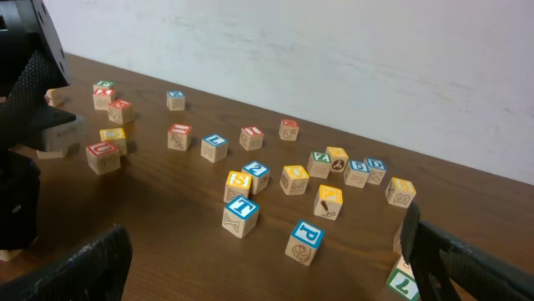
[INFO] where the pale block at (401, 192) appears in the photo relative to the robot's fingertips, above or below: Above.
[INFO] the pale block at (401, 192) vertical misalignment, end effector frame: Down 6.1 inches.
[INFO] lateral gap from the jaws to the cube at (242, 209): Left 1.0 inches.
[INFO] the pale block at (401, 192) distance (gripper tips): 14.6 inches.
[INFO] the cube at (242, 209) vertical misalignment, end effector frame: Down 4.5 inches.
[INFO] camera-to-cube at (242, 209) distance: 11.9 inches.
